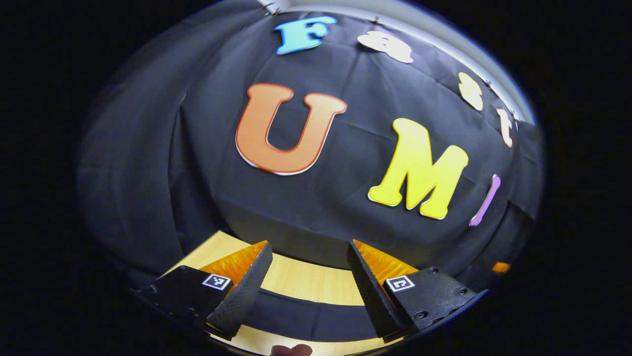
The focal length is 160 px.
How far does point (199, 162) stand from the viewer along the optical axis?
0.434 metres

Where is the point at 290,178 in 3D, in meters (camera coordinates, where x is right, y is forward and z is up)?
(-0.069, 0.433, 0.007)

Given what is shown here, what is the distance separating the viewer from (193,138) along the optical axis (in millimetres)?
407

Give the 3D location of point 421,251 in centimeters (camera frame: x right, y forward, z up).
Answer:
(41.2, 45.1, -30.9)

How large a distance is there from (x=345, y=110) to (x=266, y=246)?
1.358 ft

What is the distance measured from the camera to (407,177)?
0.394m

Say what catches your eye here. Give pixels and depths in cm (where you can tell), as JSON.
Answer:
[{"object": "pale wooden counter", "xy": [301, 279], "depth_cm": 40.8}, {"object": "jeans", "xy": [311, 314]}]

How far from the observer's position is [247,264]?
0.094 meters

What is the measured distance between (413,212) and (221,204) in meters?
0.625

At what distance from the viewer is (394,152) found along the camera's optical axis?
1.274 feet

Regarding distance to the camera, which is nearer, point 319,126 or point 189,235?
point 319,126

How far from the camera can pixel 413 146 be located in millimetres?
375

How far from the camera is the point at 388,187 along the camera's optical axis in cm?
40.5

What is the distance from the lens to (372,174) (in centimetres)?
40.7

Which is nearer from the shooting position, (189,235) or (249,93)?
(249,93)

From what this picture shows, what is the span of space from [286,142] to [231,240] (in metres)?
0.435

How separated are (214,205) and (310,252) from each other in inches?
15.31

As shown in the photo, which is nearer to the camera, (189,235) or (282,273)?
(282,273)
